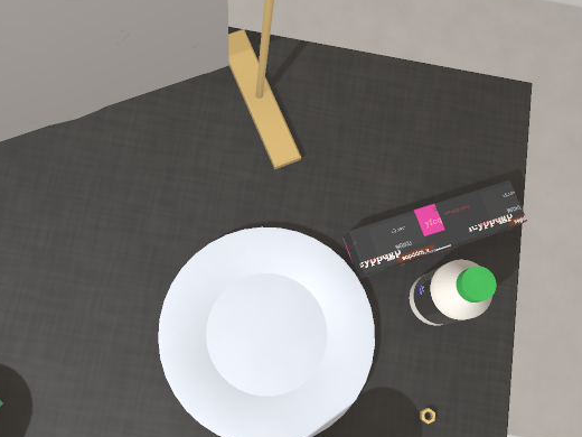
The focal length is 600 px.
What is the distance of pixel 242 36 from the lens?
664 mm

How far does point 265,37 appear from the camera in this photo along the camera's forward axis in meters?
0.53

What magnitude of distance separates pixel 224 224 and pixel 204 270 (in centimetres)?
5.5

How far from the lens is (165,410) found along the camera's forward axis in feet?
1.87

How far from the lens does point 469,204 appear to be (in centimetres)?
61.7

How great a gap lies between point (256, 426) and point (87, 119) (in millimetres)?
359

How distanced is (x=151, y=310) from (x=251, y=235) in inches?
4.88

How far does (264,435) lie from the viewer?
0.56 m

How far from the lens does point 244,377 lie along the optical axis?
22.91 inches

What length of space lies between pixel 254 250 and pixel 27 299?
0.750ft

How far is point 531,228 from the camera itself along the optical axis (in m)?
1.35

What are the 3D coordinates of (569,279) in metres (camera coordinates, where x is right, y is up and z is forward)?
(0.605, -0.133, 1.332)

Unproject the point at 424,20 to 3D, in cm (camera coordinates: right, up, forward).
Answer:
(31.7, 46.8, 145.8)

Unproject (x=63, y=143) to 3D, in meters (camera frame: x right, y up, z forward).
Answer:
(-0.238, 0.078, 0.626)

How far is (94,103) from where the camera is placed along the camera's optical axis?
49.3 centimetres

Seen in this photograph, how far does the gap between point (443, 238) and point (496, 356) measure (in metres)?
0.13

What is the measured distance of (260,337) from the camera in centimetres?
59.3
